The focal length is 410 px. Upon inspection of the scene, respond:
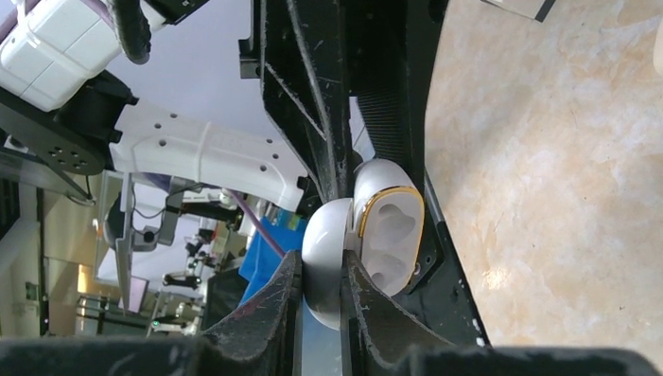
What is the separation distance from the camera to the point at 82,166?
1.326 feet

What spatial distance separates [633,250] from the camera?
241mm

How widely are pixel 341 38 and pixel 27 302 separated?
517.6 centimetres

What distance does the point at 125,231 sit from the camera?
719 mm

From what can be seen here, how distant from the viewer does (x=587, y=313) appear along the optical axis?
25.6 centimetres

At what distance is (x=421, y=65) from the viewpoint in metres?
0.149

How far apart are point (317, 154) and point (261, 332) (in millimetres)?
100

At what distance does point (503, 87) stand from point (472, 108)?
0.161ft

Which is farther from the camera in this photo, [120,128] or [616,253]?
[120,128]

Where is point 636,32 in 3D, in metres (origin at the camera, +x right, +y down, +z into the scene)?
(0.213, -0.108, 0.283)

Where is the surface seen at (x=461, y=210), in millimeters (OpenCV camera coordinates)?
(134, 24, 421)

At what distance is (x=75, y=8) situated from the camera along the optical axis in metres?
0.277

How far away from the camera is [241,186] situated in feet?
1.446

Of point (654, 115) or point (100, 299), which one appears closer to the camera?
point (654, 115)

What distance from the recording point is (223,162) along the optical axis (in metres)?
0.420

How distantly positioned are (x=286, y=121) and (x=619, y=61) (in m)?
0.258
